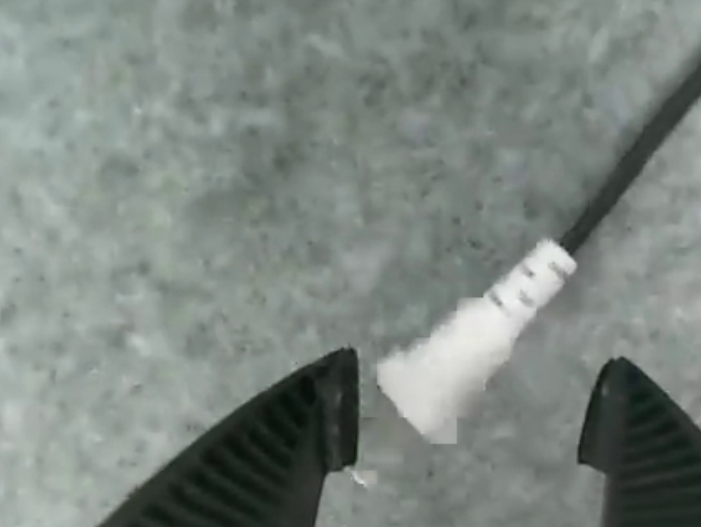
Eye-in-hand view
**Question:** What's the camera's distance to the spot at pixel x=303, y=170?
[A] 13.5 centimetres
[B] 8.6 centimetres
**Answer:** A

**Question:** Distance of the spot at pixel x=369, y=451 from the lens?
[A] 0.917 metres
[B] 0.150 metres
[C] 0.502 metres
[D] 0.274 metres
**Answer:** B

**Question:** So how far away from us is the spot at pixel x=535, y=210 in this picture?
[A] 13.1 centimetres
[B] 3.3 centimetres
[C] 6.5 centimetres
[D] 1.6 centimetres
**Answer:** A

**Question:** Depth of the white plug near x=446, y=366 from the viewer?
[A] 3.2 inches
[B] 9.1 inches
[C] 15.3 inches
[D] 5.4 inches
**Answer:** D

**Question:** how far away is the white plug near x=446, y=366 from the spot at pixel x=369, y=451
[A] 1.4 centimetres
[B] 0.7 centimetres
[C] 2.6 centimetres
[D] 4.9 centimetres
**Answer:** C

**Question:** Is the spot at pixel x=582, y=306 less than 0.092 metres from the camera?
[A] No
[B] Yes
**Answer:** A

